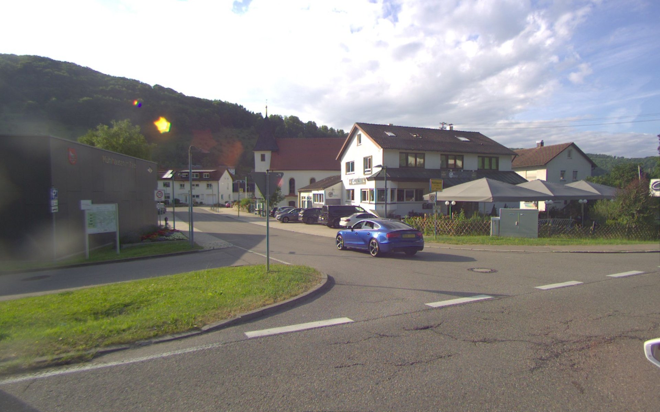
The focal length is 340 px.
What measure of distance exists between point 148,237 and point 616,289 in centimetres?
2054

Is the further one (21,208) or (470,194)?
(470,194)

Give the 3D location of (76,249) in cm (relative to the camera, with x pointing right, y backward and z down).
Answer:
(-1362, -1830, 228)

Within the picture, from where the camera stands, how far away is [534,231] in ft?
59.7

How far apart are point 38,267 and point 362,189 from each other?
27.6 meters

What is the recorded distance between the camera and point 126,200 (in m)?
24.4

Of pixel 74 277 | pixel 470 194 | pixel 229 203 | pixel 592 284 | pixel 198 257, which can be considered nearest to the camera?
pixel 592 284

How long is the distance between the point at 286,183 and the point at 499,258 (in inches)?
2188

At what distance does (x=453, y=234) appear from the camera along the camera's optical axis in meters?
19.0

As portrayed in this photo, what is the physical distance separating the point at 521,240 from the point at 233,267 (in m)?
13.1

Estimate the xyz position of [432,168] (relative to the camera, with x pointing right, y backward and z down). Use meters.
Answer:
(10.06, -33.09, -3.55)

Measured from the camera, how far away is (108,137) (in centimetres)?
5281

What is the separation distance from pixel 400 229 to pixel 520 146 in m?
46.9

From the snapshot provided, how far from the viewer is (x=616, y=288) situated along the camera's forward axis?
21.8ft

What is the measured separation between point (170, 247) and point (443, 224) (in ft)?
51.7

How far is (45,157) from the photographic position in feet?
52.3

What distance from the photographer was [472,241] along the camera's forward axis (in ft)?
54.7

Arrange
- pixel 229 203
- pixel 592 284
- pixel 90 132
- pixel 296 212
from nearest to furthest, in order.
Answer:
pixel 592 284 < pixel 296 212 < pixel 90 132 < pixel 229 203

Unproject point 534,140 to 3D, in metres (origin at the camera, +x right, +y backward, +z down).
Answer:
(28.68, -47.43, -8.83)

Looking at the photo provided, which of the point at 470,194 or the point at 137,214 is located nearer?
the point at 470,194

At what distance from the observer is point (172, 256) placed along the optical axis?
14.3 m

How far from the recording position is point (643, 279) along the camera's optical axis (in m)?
7.42

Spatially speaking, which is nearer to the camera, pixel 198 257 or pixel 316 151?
pixel 198 257
